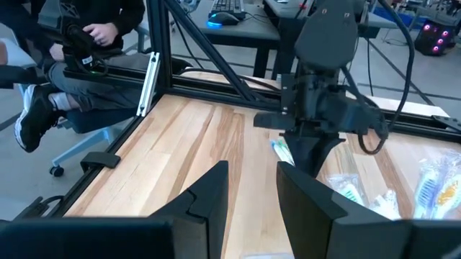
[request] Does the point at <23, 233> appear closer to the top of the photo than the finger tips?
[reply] no
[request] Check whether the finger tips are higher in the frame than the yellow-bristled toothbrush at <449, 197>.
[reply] yes
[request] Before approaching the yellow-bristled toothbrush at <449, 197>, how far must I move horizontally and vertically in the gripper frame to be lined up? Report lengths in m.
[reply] 0.169 m right and 0.063 m down
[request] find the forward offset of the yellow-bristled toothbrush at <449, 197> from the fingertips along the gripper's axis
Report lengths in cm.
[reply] 6.4 cm
